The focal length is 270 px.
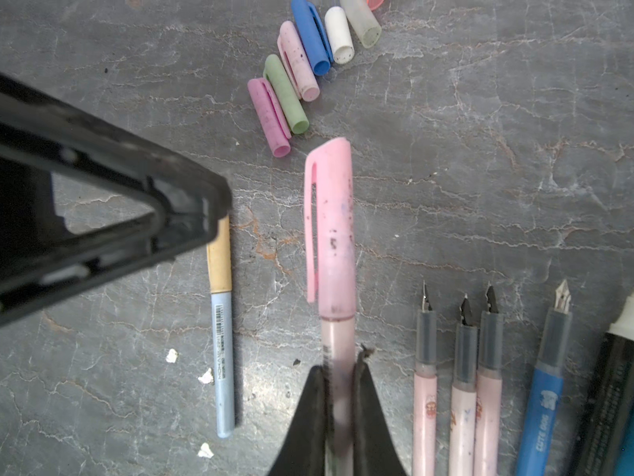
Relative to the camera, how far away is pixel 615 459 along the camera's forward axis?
4.54 inches

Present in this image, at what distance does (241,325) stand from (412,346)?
0.360ft

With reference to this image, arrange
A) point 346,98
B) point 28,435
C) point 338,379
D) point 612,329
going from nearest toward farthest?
point 338,379 < point 612,329 < point 346,98 < point 28,435

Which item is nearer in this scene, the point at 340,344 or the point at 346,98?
the point at 340,344

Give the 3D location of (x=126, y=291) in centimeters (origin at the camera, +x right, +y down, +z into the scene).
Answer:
(-14.2, 3.7, 21.2)

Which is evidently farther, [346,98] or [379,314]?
[346,98]

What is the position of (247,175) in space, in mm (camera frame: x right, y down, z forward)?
(-50, -43, 201)

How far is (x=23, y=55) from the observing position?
0.282m

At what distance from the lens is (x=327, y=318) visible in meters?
0.090

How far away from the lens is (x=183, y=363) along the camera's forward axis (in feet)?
0.626

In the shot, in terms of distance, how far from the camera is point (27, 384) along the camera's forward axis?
0.223m

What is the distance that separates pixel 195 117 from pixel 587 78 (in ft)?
0.891

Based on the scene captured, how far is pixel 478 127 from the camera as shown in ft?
0.534

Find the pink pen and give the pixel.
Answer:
(336, 333)

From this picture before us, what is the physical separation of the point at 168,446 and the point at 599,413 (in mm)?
245

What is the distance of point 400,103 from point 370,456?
0.182m

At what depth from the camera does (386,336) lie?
0.526 ft

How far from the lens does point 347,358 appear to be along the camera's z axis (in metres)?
0.089
